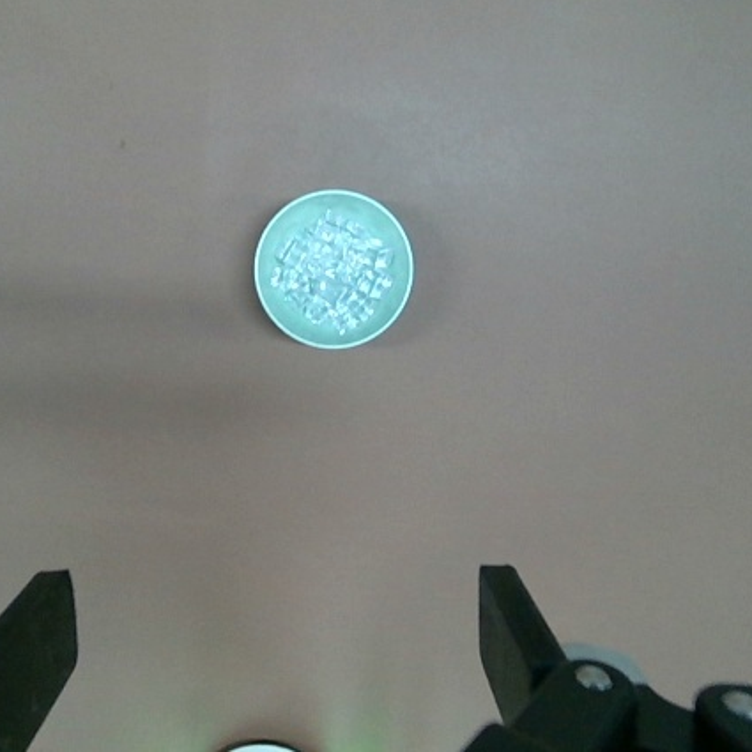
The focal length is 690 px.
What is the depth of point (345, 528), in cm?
68.4
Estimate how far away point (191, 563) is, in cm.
68.8
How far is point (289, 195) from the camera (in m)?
0.625
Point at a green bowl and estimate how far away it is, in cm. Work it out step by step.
Pixel: (337, 273)
Edge pixels: (253, 269), (414, 269)
Size in the image = 414 - 253 = 161 px
Actual size ≈ 14.1 cm
Depth = focal length · actual size / size in the image = 690 · 14.1 / 161 = 60.4 cm
